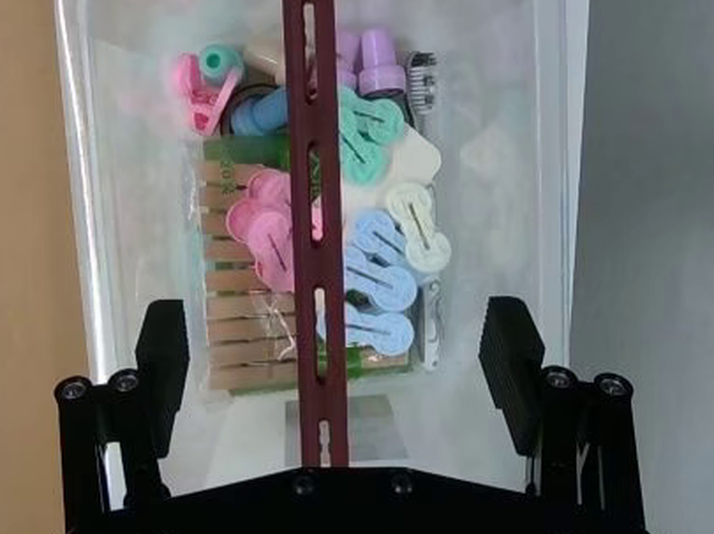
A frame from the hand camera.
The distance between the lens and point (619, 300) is 111.1 centimeters.
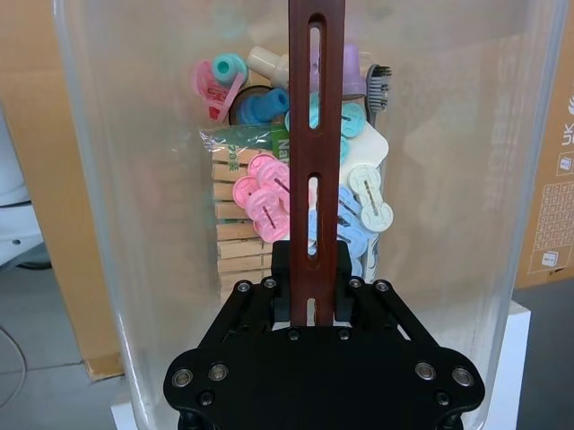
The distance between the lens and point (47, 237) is 33.0 centimeters.
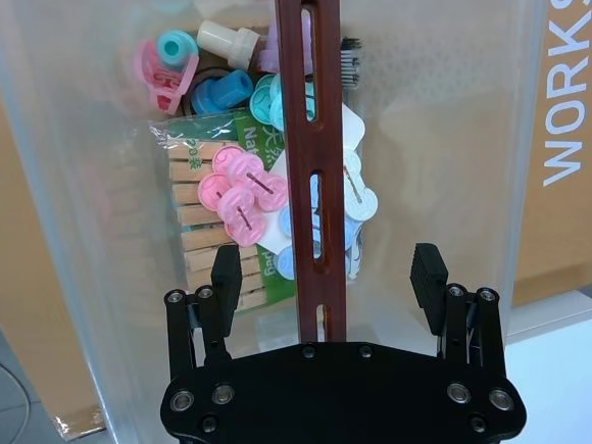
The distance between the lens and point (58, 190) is 29.2 centimeters.
